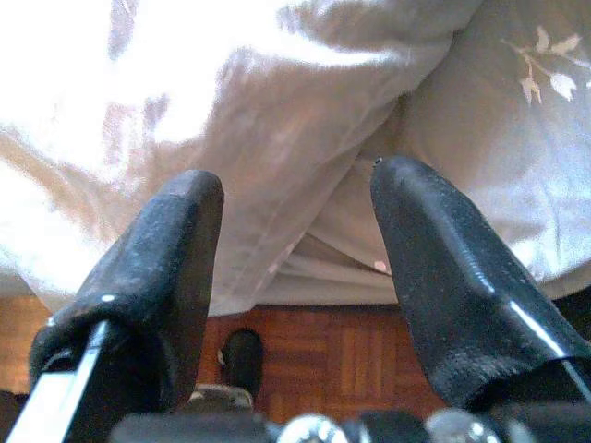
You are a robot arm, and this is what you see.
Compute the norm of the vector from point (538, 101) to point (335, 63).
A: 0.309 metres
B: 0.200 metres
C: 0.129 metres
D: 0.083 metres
B
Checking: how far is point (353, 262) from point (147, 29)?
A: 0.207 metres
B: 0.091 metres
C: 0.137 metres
A
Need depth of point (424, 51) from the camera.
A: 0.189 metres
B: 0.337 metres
A
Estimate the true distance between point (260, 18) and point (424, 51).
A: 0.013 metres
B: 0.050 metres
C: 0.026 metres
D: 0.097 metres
D
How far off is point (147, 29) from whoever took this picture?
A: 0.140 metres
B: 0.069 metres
A
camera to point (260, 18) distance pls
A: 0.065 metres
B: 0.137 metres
B
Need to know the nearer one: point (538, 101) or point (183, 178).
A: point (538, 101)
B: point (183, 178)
B
